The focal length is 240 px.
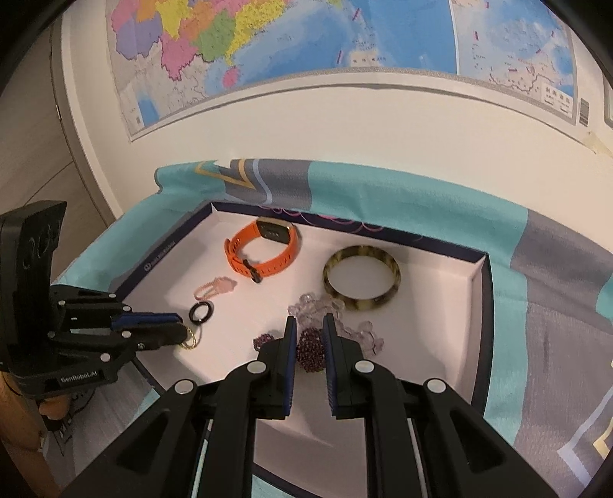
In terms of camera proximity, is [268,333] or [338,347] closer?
[338,347]

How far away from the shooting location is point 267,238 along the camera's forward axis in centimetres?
23.4

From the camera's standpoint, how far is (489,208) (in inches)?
6.94

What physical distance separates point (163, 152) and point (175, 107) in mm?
149

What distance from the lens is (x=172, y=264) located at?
0.226 meters

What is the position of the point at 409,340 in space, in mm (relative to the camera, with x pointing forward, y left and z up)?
(141, -67, -51)

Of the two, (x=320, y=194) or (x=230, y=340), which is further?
(x=320, y=194)

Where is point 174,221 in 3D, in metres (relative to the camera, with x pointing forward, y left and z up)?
(0.308, 0.202, 0.066)

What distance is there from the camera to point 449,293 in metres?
0.159

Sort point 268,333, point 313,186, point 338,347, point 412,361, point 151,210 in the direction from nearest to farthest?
1. point 338,347
2. point 412,361
3. point 268,333
4. point 313,186
5. point 151,210

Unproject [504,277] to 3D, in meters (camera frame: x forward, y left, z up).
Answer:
(0.155, -0.175, -0.011)

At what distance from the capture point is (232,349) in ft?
0.512

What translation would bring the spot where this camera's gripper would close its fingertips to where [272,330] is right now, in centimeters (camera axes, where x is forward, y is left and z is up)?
(3.4, 2.7, -1.0)

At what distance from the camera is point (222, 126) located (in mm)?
304

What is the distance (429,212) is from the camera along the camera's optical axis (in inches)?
8.47

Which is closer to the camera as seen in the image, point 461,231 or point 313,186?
point 461,231

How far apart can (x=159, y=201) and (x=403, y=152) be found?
0.440m

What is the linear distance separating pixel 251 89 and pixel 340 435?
0.364 m

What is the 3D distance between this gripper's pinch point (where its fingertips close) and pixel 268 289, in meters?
0.072

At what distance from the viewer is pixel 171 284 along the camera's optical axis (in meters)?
0.212

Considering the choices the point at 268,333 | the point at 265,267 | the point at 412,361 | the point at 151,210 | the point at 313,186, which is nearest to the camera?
the point at 412,361

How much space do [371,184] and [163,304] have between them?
0.246 meters

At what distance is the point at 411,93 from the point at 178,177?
445 mm

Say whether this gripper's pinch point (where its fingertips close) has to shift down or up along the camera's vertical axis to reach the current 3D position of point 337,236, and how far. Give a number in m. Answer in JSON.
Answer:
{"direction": "up", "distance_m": 0.062}

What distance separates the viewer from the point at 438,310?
0.152 meters

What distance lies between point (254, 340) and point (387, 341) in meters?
0.091

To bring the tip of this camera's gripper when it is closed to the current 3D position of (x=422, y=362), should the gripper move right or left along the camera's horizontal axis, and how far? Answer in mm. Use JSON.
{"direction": "right", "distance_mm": 72}
